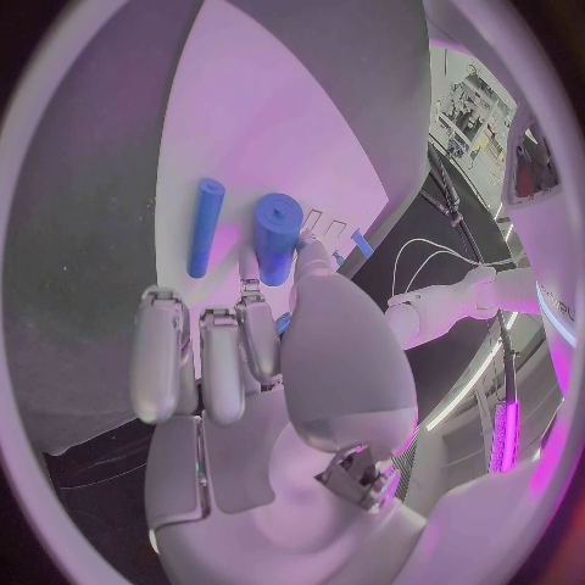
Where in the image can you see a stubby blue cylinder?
[276, 238]

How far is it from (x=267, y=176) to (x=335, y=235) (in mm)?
114

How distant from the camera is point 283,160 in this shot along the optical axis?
0.306ft

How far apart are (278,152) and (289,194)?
0.110 ft

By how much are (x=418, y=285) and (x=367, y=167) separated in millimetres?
695

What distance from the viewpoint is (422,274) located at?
0.593 m

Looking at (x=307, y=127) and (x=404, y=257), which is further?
(x=404, y=257)

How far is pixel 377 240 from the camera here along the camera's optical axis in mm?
567

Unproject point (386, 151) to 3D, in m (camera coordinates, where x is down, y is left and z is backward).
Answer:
(-0.147, -0.131, -0.160)

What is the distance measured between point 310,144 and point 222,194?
68 millimetres

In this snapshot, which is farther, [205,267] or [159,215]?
[205,267]

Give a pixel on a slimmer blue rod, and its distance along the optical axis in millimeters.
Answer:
(205, 227), 76 millimeters

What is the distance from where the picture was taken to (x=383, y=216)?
364 mm

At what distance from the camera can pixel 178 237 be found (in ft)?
0.273

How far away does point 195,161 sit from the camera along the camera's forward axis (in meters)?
0.062

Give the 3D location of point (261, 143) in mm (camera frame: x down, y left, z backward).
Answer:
(-66, 14, -76)

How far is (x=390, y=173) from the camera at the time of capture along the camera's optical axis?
21.1 centimetres

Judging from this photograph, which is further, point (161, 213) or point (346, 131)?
point (346, 131)

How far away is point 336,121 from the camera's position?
91mm
